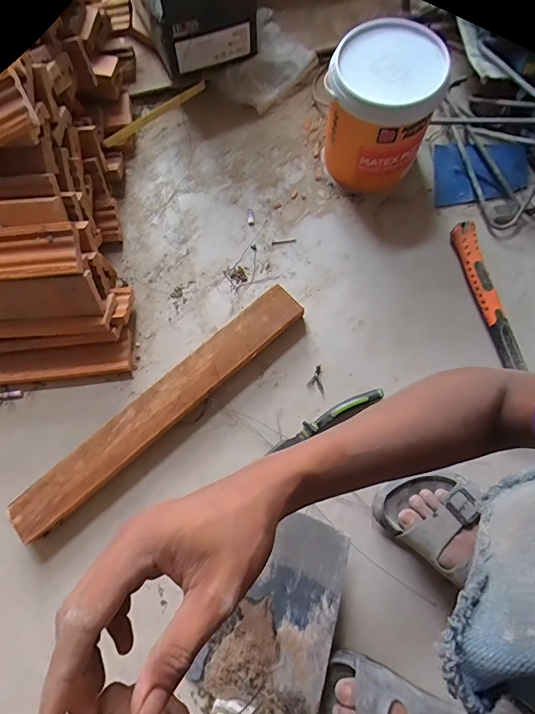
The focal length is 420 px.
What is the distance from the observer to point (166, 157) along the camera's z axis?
71.7cm

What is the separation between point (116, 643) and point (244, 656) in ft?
1.027

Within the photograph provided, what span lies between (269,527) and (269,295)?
0.393 m

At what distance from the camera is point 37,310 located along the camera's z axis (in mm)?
565

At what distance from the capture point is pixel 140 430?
21.92 inches

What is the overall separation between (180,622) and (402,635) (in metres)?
0.428

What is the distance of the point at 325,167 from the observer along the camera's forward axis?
2.264 ft

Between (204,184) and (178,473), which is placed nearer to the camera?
(178,473)

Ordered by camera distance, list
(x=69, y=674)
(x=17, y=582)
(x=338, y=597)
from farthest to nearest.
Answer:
1. (x=17, y=582)
2. (x=338, y=597)
3. (x=69, y=674)

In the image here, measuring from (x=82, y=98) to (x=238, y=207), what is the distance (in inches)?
11.70

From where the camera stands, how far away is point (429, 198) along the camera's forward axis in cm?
66.6

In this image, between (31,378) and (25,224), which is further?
(31,378)

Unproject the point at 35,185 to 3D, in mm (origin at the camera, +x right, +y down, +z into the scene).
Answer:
(-287, -212, 516)

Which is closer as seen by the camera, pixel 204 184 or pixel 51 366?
pixel 51 366

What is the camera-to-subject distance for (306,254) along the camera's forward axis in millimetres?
658

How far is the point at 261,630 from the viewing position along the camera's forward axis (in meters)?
0.506

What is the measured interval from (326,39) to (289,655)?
38.69 inches

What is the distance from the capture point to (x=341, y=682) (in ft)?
1.571

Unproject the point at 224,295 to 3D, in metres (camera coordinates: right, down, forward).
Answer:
(-0.067, -0.096, 0.650)

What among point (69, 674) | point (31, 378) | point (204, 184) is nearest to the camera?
point (69, 674)

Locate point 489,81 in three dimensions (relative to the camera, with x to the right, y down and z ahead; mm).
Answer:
(342, -425, 642)

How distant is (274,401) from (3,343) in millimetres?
395

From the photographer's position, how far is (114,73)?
0.672 m
